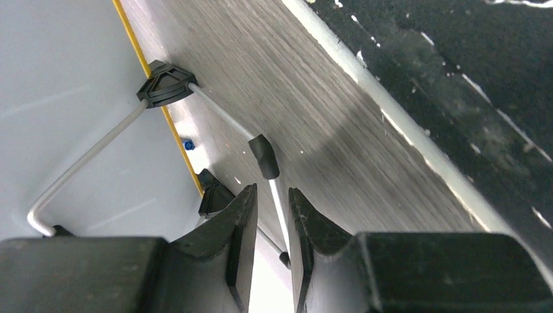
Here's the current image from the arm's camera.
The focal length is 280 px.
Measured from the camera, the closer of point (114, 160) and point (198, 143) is point (114, 160).
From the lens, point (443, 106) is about 72 mm away.
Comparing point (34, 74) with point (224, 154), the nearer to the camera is point (34, 74).
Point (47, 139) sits 151 mm from the camera.
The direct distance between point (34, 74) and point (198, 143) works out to 178 mm.
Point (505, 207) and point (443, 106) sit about 31 mm from each other.
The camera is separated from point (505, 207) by 74 mm.
